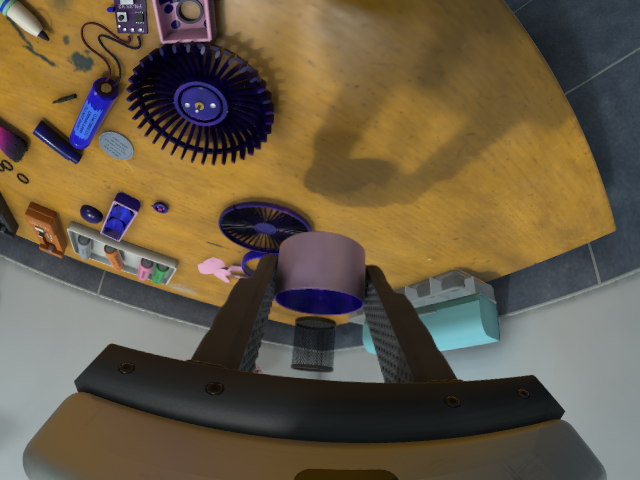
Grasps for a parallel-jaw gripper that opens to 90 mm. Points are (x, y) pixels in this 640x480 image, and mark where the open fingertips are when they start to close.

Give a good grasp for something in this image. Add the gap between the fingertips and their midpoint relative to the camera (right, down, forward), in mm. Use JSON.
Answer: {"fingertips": [[76, 89], [121, 120]], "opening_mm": 41, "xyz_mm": [-146, -89, 158]}

